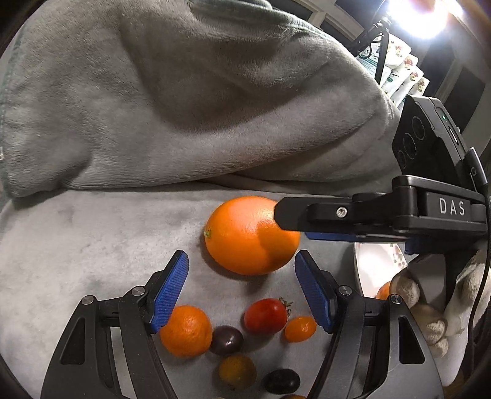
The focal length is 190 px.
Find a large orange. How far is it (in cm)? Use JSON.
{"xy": [244, 238], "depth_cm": 12.3}
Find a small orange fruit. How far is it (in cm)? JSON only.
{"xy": [188, 331], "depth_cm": 9.0}
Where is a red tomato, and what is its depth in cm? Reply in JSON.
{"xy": [266, 316], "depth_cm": 11.8}
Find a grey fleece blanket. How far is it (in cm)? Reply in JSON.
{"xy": [116, 93], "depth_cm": 10.7}
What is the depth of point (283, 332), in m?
0.14
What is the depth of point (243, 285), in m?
0.15
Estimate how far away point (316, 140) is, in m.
0.18
